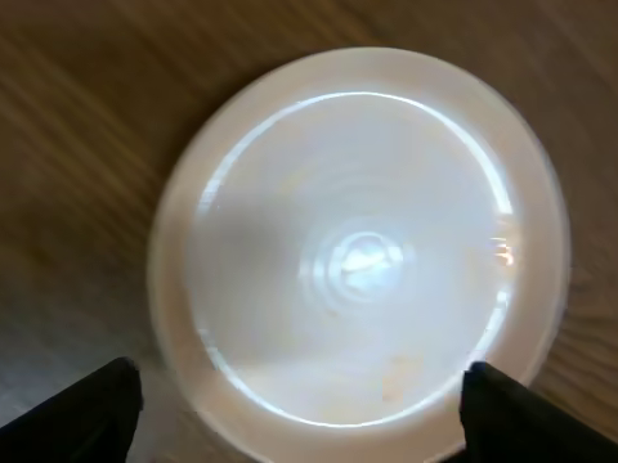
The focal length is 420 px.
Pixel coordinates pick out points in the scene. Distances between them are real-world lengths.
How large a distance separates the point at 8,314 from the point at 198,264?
8.1 centimetres

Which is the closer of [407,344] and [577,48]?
[407,344]

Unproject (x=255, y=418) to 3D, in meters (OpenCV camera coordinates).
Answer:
(-0.025, 0.087, 0.194)

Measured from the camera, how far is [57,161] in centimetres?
17.5

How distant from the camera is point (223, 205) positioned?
0.191m

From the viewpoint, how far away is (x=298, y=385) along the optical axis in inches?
7.99

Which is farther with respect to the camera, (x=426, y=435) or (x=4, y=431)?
(x=426, y=435)

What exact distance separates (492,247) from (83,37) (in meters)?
0.214

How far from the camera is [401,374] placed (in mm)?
214

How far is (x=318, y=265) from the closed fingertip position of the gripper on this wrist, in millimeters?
110

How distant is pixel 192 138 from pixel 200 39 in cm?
4.4

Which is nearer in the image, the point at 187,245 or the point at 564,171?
the point at 187,245

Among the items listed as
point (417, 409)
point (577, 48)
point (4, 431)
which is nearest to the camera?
point (4, 431)

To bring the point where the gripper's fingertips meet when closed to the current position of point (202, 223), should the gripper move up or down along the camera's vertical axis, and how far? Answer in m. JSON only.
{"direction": "up", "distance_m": 0.038}

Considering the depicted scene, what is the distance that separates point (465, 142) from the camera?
20.4cm

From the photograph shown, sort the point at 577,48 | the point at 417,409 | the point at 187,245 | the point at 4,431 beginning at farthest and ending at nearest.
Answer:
the point at 577,48 → the point at 417,409 → the point at 187,245 → the point at 4,431

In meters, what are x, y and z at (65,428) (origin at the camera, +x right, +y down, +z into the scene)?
(-0.039, 0.032, 0.066)

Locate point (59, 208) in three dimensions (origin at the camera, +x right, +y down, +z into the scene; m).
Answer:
(-0.107, -0.010, 0.176)

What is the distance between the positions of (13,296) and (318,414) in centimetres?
14.7

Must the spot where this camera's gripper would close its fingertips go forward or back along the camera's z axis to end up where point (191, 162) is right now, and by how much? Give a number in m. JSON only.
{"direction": "forward", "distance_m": 0.078}

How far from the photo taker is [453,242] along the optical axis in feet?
0.717

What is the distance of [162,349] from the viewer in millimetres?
181

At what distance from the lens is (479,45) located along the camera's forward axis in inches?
8.75

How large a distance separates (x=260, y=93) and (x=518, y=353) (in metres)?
0.179

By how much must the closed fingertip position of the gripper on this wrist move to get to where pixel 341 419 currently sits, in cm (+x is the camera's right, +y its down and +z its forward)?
(1.9, 5.9, 11.1)

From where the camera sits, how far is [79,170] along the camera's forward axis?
17.7cm

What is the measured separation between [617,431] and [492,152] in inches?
8.11
